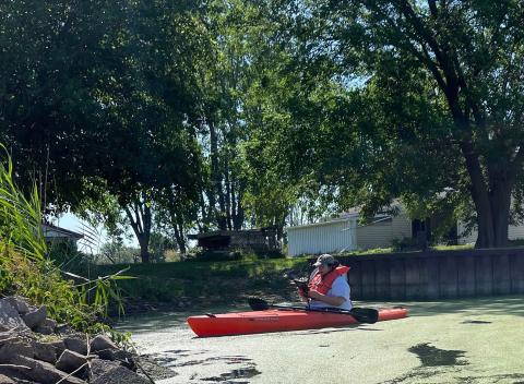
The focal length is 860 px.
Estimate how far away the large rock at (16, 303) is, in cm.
769.9
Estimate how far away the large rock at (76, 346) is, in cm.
779.7
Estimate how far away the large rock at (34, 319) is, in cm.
767.2
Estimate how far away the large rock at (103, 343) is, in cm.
803.9
